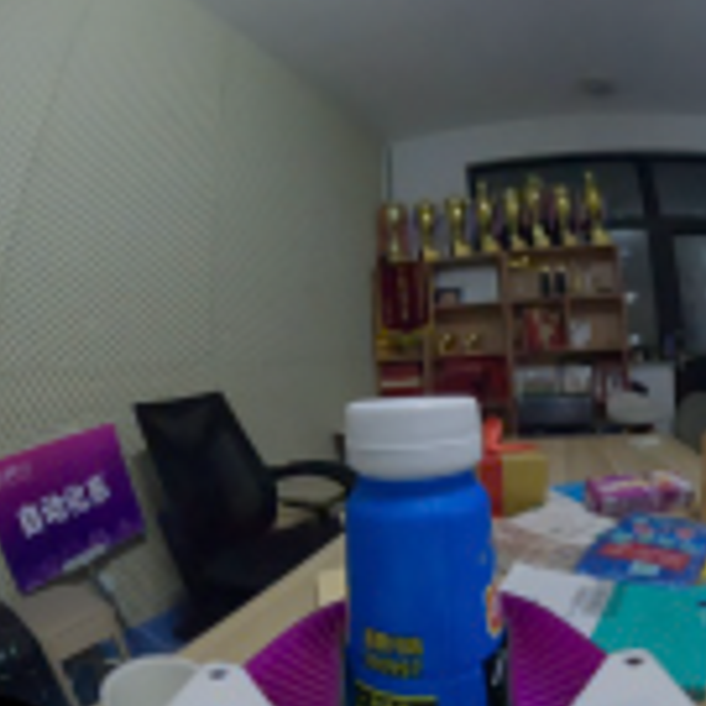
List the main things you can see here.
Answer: Bottle, chair, table, papers, purple sign, shelf, trophies
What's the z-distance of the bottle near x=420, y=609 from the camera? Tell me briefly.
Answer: Maybe 0.09 m.
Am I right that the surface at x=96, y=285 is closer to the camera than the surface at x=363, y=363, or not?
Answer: Yes
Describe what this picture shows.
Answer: A blue bottle with a white cap stands in the foreground of a cluttered office, with a black chair to the left and gold trophies on top of a shelf in the back.
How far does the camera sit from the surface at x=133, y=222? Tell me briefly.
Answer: 1.59 m, roughly.
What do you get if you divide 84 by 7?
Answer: Dividing 84 by 7 gives 12.
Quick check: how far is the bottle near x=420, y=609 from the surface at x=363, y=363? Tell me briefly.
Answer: About 3.21 m.
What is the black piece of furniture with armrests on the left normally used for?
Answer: Sitting on
